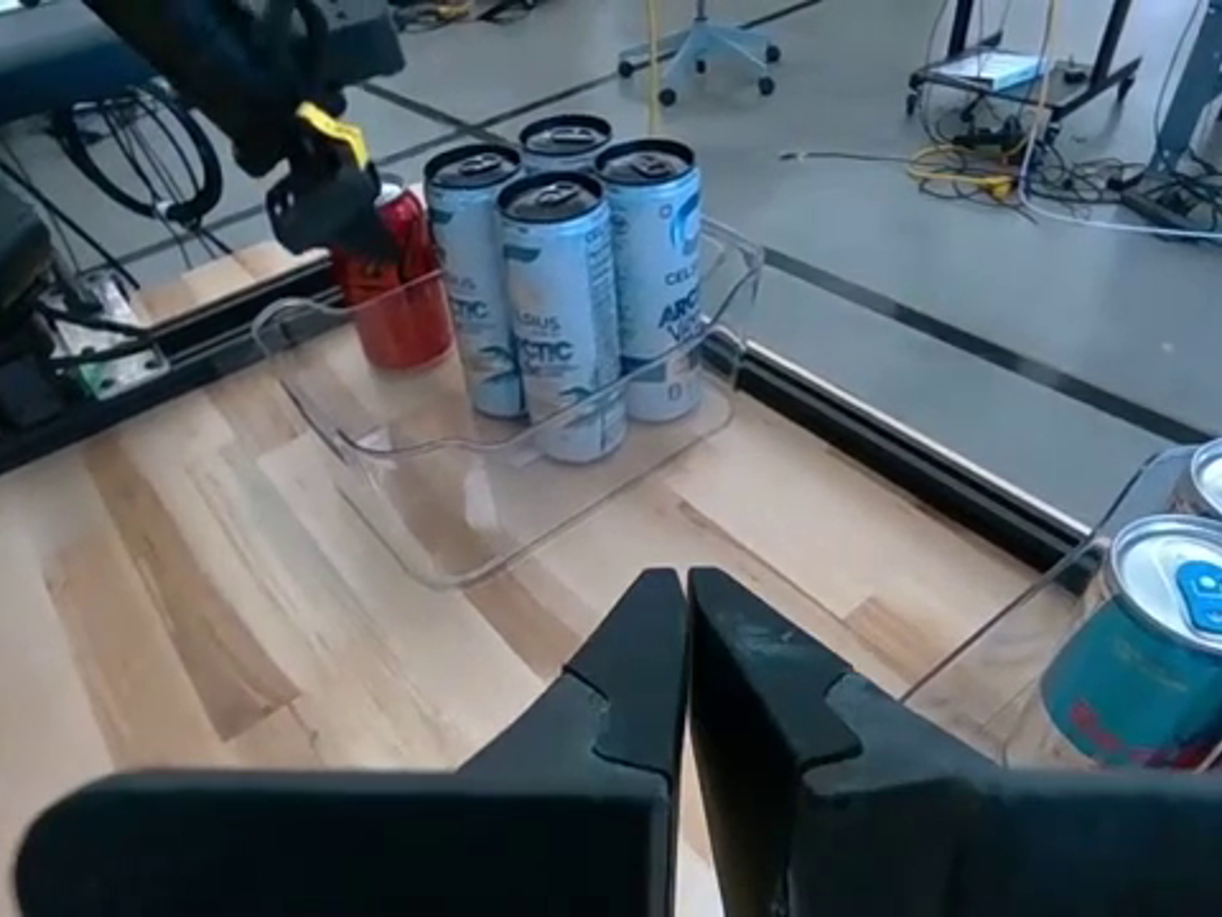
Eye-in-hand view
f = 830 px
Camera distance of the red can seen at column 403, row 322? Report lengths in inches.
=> 22.0in or so.
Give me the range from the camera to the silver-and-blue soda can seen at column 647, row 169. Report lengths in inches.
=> Roughly 16.9in.
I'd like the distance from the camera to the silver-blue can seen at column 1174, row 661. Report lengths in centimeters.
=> Approximately 23.4cm.
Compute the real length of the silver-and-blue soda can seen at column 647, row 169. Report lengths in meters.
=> Maybe 0.162m.
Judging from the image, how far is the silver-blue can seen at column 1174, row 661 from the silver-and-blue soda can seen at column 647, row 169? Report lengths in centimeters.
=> 31.7cm or so.
